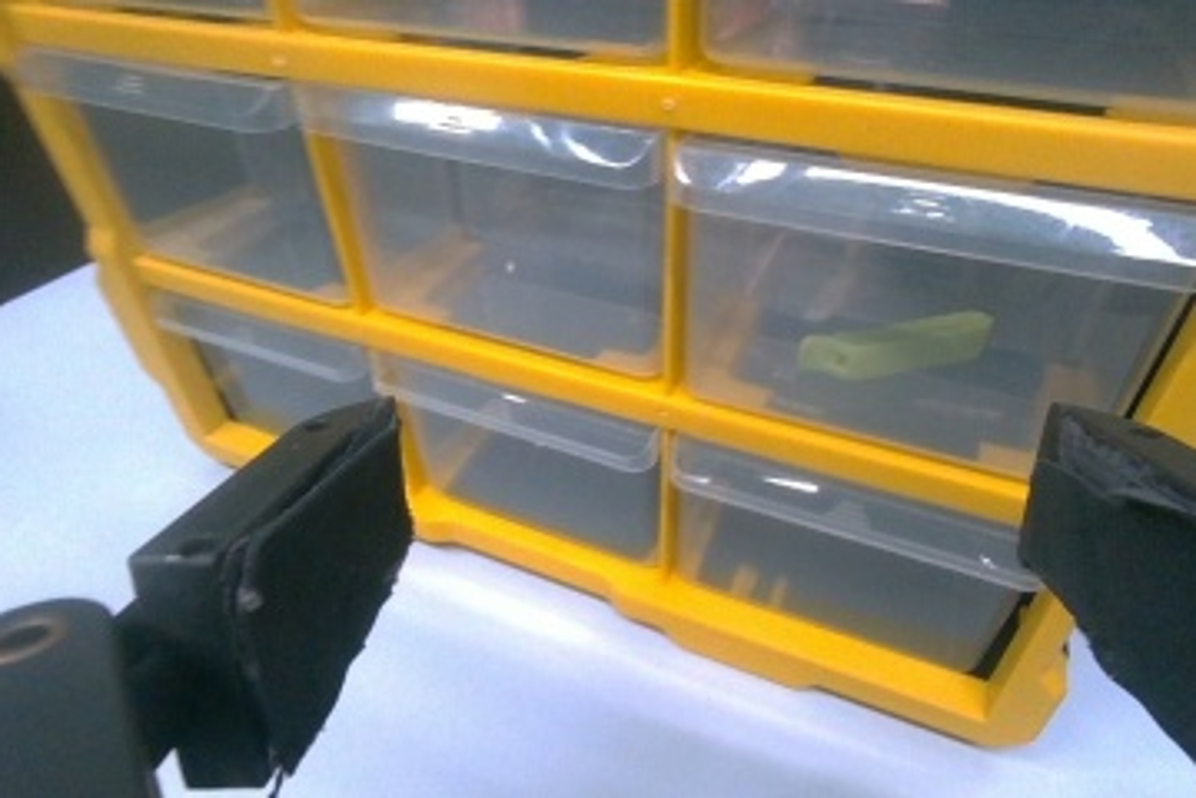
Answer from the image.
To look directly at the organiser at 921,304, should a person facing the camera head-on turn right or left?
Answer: Left.
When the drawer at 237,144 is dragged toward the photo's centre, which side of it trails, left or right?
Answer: Left.
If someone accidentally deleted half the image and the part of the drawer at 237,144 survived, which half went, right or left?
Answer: Right.
